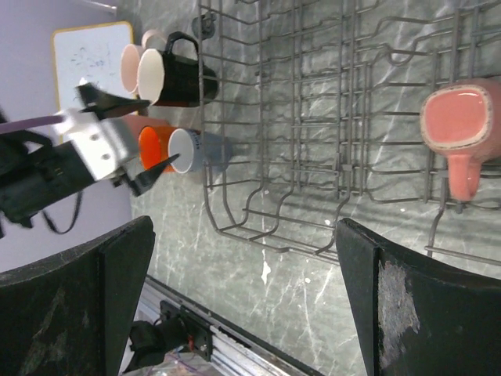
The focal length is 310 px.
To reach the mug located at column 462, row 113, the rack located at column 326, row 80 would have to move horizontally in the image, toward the right.
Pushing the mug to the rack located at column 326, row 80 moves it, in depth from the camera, farther
